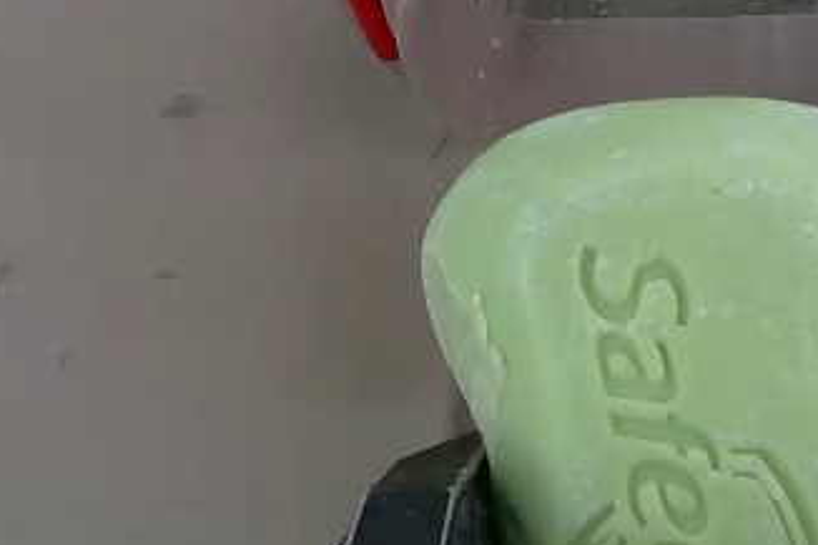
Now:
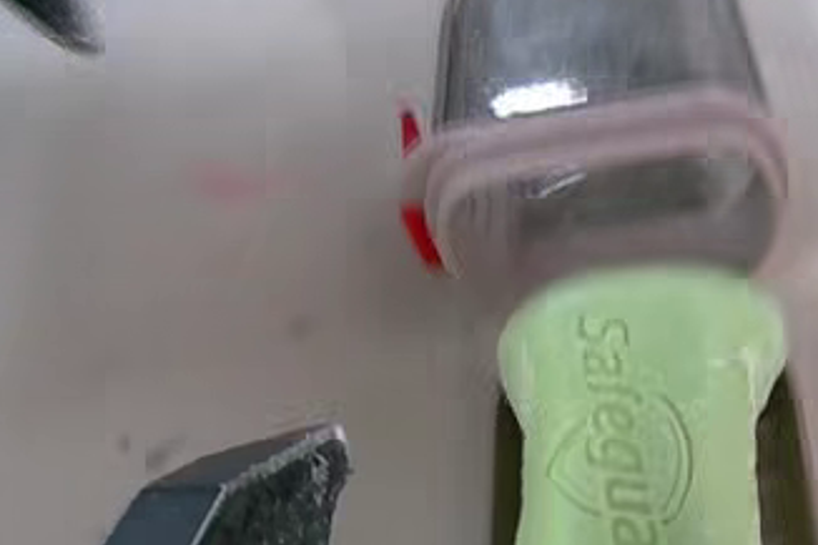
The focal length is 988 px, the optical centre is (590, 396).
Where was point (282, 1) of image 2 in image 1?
out of view
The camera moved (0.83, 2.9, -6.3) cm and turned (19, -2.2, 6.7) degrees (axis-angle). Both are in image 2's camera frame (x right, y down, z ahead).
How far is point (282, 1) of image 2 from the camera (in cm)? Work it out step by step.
In image 1: out of view, so can't triangulate
Depth by eye ~ 28.5 cm
